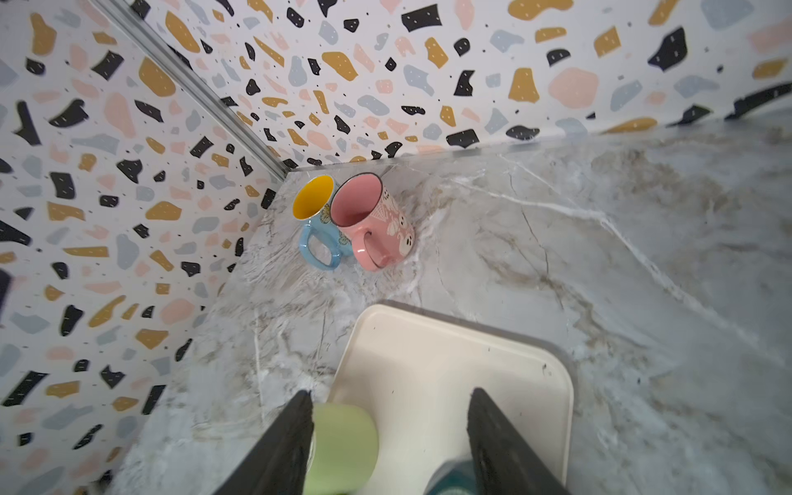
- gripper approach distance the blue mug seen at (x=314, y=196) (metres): 0.393
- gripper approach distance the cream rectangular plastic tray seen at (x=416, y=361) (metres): 0.189
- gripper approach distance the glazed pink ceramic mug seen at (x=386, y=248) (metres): 0.290
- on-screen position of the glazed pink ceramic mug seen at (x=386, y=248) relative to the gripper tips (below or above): above
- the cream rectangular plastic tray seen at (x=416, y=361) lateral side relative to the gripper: right
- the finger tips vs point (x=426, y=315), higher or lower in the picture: lower
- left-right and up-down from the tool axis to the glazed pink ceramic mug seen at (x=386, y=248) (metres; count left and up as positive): +0.001, -0.095
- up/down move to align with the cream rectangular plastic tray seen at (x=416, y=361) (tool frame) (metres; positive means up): -0.194
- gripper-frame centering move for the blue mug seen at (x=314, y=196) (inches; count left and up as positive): +4.8, -2.2
